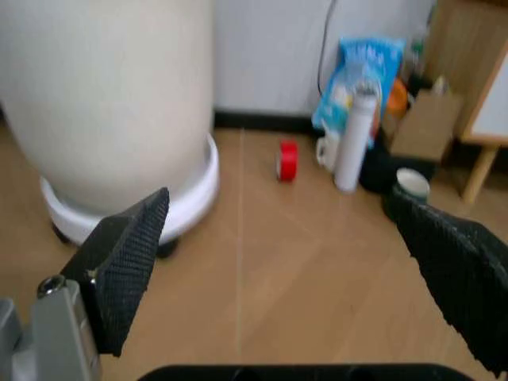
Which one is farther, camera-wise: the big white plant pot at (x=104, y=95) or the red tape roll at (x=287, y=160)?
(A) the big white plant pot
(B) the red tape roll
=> (B) the red tape roll
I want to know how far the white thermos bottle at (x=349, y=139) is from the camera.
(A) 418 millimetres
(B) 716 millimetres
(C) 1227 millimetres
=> (B) 716 millimetres
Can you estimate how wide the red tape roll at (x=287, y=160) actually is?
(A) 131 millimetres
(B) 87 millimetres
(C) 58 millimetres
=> (C) 58 millimetres
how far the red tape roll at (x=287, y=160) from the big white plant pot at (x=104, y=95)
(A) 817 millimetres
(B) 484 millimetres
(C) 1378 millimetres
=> (B) 484 millimetres
